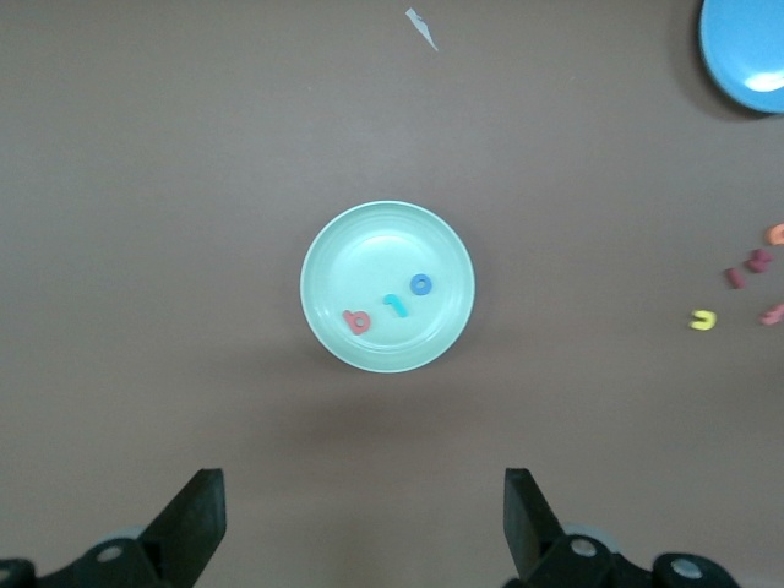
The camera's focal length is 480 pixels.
How much does the wrist need to advance for the fingertips to be even with the green plate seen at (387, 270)? Answer in millimetres. Digits only.
402
